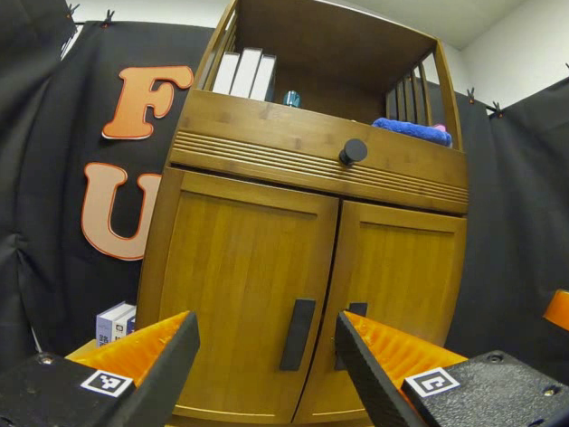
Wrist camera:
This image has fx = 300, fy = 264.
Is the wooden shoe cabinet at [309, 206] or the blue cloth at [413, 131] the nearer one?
wooden shoe cabinet
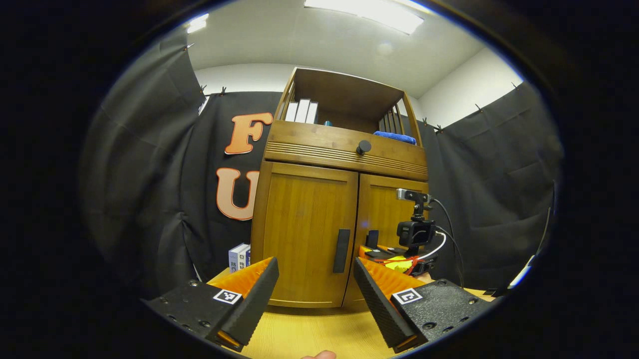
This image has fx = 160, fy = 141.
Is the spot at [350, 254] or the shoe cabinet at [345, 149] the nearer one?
spot at [350, 254]
